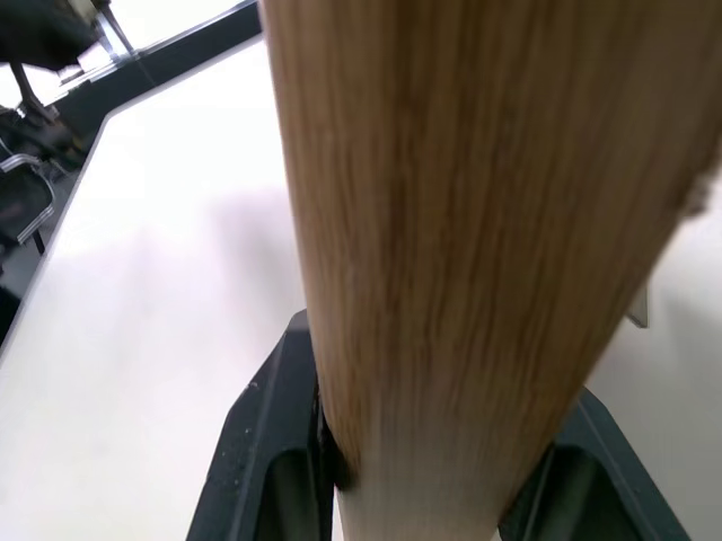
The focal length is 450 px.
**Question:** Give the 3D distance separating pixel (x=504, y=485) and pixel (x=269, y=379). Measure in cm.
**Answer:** 3.7 cm

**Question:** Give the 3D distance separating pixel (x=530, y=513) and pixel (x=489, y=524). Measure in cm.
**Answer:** 0.8 cm

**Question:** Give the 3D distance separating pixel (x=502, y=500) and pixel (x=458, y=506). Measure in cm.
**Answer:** 0.6 cm

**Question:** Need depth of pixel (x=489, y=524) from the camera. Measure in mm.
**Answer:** 68 mm

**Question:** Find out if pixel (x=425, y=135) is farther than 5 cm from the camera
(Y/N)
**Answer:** N

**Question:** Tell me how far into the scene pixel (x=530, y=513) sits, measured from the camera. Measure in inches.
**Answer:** 2.5 in

